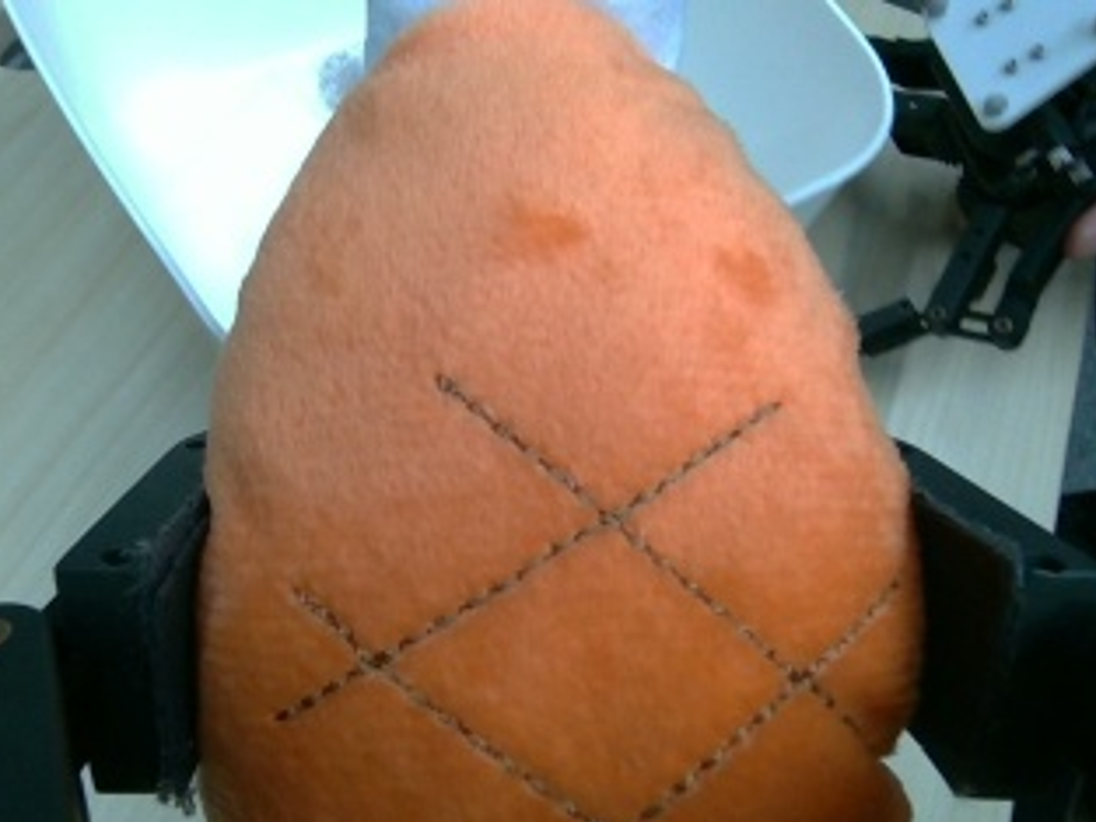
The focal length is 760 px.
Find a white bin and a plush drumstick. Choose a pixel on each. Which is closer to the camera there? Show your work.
White bin: pixel (162, 159), depth ≈ 33.2 cm
Plush drumstick: pixel (551, 508), depth ≈ 6.4 cm
Compare the depths: 6.4 < 33.2
Closer: plush drumstick
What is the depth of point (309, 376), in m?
0.068
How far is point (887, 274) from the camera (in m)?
0.347
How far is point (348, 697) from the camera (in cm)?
6.5
